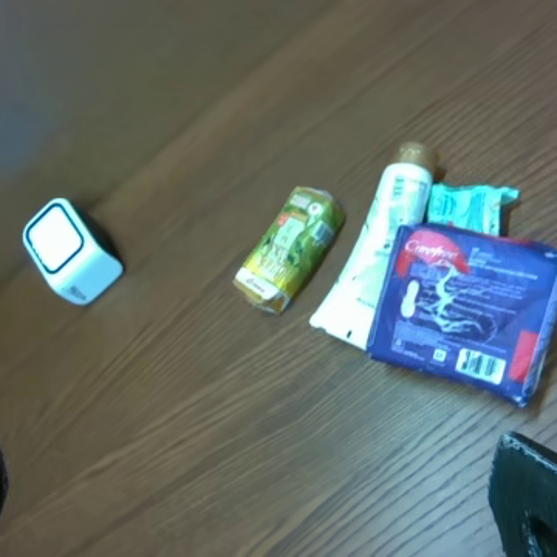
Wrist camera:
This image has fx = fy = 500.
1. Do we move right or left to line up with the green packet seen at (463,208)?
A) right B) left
A) right
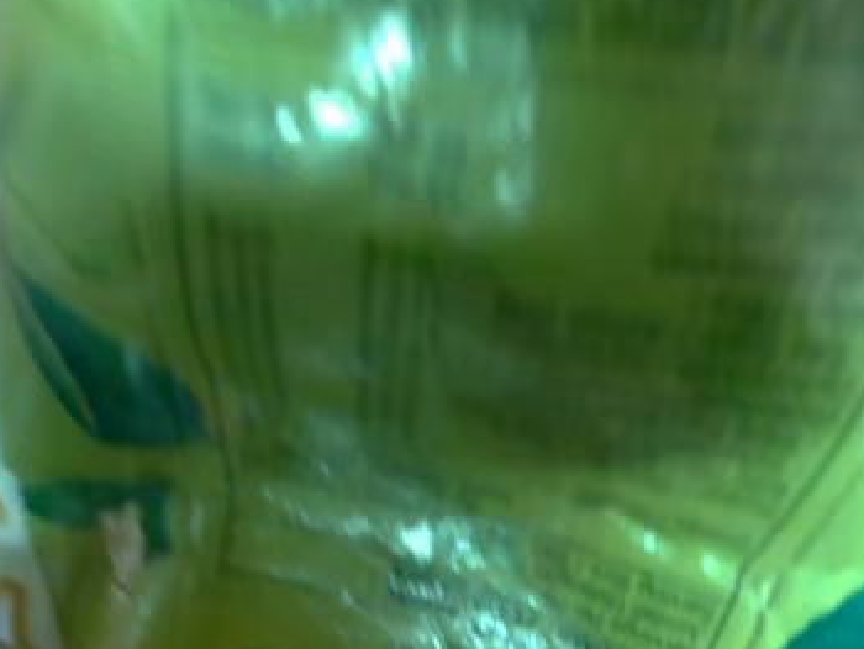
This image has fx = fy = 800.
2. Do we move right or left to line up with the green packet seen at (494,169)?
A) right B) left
A) right
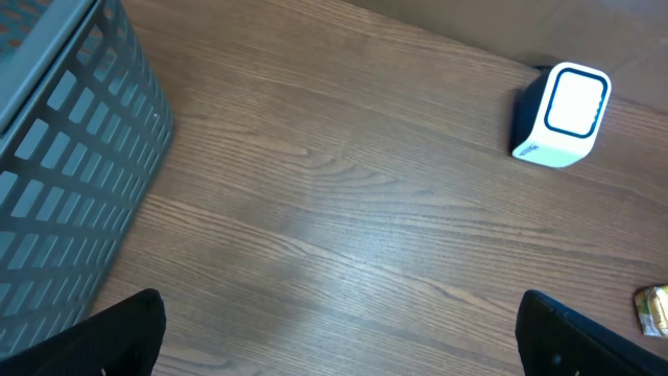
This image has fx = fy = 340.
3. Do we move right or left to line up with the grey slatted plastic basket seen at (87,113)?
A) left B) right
A) left
